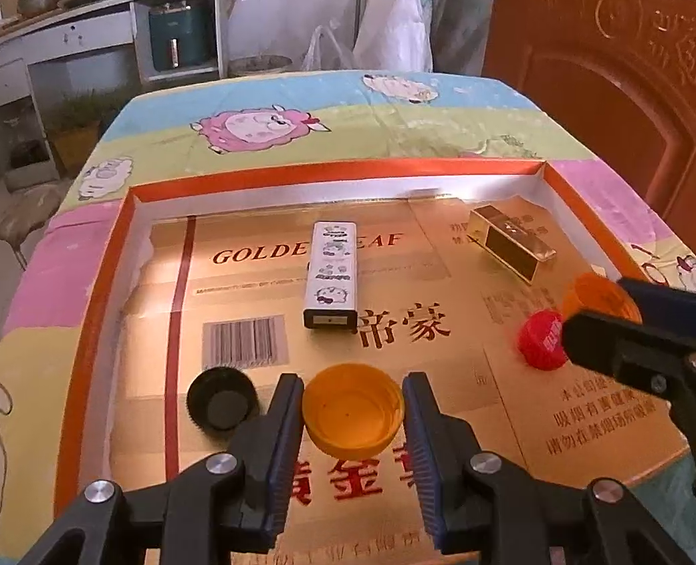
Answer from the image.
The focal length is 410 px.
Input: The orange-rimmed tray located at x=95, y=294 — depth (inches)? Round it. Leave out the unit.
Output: 7
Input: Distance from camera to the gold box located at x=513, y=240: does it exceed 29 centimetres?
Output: No.
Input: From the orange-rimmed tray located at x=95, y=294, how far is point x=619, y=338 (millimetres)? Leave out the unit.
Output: 215
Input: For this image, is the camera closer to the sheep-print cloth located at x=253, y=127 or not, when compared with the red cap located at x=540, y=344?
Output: No.
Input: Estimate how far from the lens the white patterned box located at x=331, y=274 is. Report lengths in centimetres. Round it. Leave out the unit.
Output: 20
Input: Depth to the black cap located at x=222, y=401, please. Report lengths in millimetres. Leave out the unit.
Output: 156
